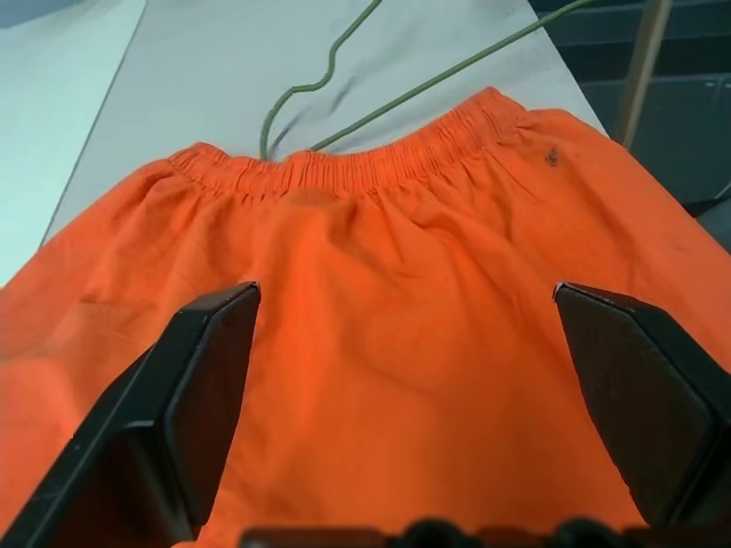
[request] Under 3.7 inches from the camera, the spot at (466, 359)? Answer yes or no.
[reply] no
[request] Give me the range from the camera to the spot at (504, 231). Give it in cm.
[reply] 22.3 centimetres
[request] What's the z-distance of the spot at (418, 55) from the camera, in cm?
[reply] 34.3 centimetres
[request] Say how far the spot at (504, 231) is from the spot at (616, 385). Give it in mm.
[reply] 150 millimetres
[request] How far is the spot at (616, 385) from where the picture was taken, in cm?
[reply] 8.1 centimetres
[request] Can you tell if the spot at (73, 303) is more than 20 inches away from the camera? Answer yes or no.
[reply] no
